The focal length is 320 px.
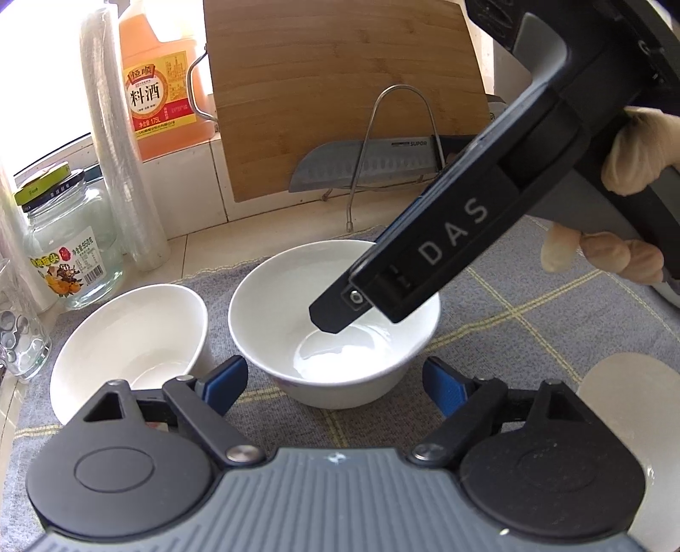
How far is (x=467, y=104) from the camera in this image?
34.5cm

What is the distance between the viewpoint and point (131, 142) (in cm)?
24.4

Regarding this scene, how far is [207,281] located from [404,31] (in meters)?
0.367

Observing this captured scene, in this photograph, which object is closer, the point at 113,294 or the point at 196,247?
the point at 113,294

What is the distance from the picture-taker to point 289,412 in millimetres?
168

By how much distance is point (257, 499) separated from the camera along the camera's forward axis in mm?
43

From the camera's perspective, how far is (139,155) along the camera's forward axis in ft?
0.847

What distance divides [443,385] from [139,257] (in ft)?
1.064

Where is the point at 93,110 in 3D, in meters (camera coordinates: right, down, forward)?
(-0.233, -0.166, 0.200)

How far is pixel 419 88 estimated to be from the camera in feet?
1.041

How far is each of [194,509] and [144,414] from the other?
0.061 m

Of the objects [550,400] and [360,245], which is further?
[360,245]

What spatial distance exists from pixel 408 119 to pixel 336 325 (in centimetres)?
29.4

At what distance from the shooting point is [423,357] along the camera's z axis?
0.192 meters

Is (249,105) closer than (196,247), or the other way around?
(249,105)

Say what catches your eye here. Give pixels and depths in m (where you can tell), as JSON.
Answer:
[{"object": "knife", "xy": [365, 166], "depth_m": 0.314}, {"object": "grey cloth", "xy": [510, 322], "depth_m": 0.207}, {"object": "wooden board", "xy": [340, 85], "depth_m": 0.286}, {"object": "orange bottle", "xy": [161, 85], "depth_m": 0.266}, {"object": "pale plate", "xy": [625, 382]}]

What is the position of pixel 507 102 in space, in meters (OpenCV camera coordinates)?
(0.289, -0.309, 0.414)

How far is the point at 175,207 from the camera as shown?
13.63 inches
